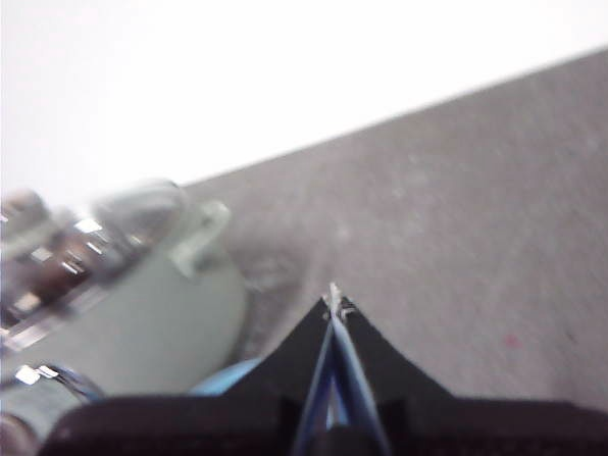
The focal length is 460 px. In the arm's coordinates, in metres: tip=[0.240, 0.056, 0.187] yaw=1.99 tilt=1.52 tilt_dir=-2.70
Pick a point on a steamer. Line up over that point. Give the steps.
Steamer: pixel (134, 302)
Spot straight below the gripper: below the picture
Gap right in the picture ~ -0.166 m
Gap up in the picture ~ 0.154 m
Picture right, in the arm's axes = (cos(yaw), sin(yaw)) = (cos(1.99), sin(1.99)) = (-0.407, 0.913)
Picture up, in the arm's axes = (-sin(yaw), cos(yaw)) = (-0.913, -0.407)
Move = gap right * picture right + gap up * picture up = -0.166 * (-0.407, 0.913) + 0.154 * (-0.913, -0.407) = (-0.073, -0.214) m
Goal = tip + move = (0.240, 0.056) + (-0.073, -0.214) = (0.167, -0.158) m
Length of the move = sqrt((-0.073)**2 + (-0.214)**2) = 0.226 m
Lined up to begin with (within 0.02 m)? 0.226 >= 0.02, so no
